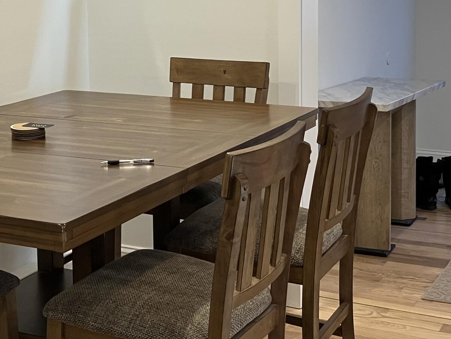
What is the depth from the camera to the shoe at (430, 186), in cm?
554.3
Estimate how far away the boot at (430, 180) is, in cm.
554.3
